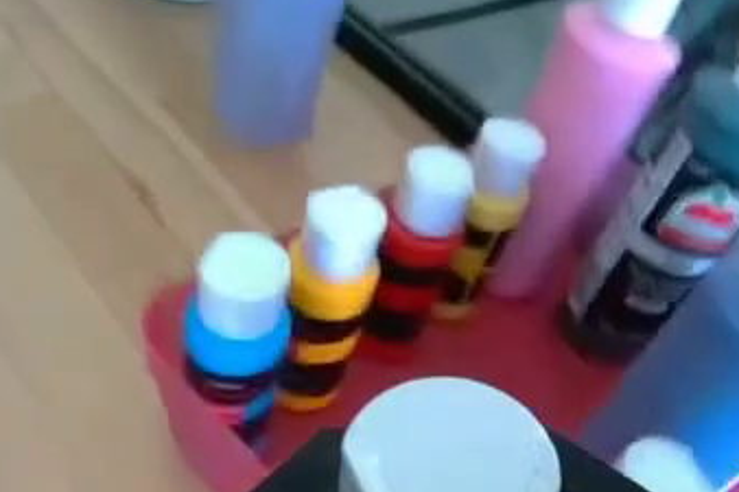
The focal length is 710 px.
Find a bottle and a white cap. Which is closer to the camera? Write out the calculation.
Bottle: pixel (613, 57), depth ~ 26.9 cm
White cap: pixel (449, 469), depth ~ 8.7 cm
Compare the depths: 8.7 < 26.9
Closer to the camera: white cap
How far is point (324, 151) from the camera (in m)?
0.416
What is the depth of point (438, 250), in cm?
27.4
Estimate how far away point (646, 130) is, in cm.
29.6
